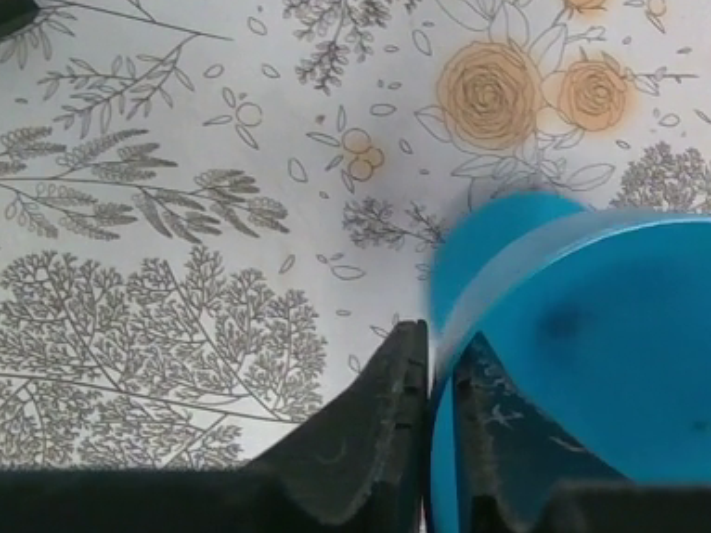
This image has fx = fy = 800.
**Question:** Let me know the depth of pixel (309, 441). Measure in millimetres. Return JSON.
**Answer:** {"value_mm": 91}

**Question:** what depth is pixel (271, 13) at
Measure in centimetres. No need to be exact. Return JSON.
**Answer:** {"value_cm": 27}

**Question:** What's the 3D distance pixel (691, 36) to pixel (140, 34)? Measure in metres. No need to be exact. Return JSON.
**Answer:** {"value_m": 0.20}

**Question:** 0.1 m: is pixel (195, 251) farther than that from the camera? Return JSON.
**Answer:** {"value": true}

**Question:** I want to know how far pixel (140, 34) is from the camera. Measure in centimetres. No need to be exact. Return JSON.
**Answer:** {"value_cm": 26}

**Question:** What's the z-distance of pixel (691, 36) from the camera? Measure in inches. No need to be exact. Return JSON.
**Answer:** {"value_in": 12}

